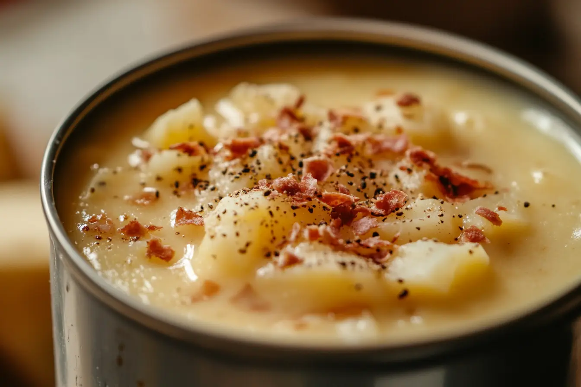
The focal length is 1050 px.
Distance of the diced potato at pixel x=248, y=233 from the lens? (in m) A rough figure will do. Number only.
=> 0.14
